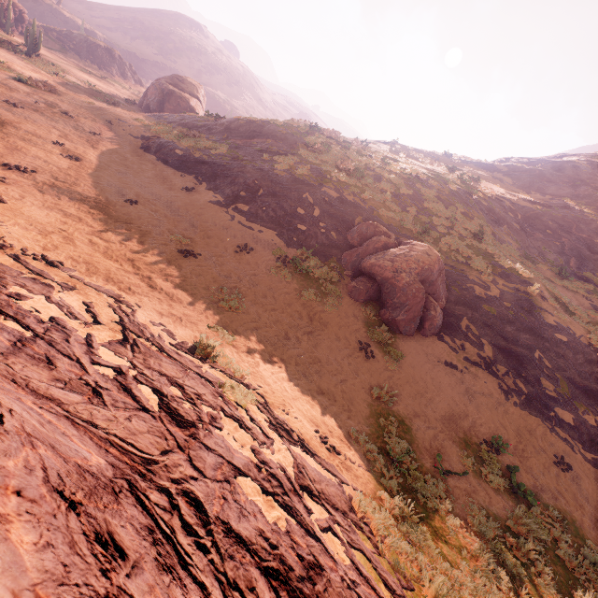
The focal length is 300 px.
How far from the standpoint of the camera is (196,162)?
17172mm

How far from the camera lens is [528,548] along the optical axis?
19.1 feet

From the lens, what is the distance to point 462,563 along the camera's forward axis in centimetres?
485

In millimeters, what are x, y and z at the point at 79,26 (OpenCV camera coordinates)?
(-43213, -53717, 58969)

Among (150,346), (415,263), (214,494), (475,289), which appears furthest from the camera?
(475,289)

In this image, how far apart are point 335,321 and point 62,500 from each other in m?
9.80

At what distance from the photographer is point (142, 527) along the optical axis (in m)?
1.32

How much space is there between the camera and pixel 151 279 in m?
7.82

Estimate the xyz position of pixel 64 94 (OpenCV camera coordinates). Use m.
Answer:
(-15.45, -13.47, 19.73)

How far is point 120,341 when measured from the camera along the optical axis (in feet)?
13.8

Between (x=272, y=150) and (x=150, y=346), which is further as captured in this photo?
(x=272, y=150)

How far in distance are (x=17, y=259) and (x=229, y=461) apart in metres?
5.19

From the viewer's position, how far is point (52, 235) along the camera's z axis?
7.07 metres

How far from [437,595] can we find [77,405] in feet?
14.7

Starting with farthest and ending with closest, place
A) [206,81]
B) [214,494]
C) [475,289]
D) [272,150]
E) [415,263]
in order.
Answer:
[206,81] > [272,150] > [475,289] > [415,263] > [214,494]

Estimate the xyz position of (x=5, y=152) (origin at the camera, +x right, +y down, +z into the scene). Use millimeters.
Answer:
(-9836, -4894, 10008)

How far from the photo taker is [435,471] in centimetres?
692

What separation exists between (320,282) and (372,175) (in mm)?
11211

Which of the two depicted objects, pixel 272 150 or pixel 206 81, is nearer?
pixel 272 150

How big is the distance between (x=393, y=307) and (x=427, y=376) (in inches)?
105

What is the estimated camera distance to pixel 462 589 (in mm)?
4355

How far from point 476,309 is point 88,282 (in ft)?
45.0
